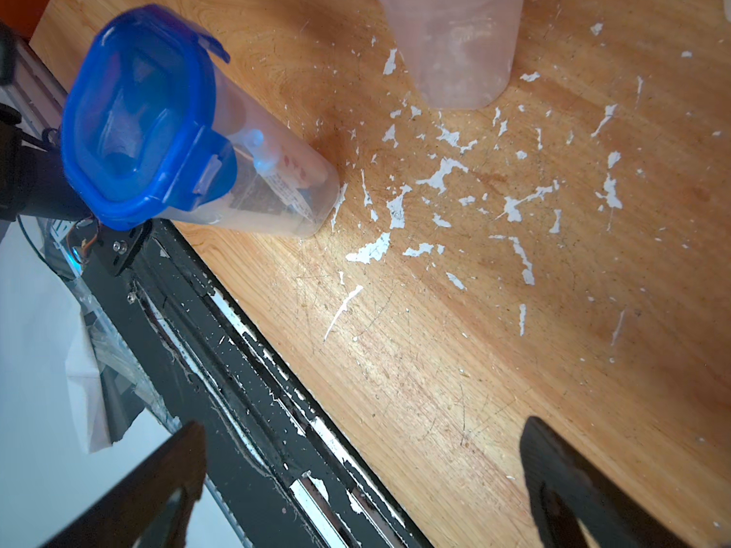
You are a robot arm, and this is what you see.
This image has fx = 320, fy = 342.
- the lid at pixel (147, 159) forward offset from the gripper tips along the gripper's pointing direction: 0.070 m.
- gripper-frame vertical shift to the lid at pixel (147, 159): Up 0.060 m.
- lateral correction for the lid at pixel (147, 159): Left.
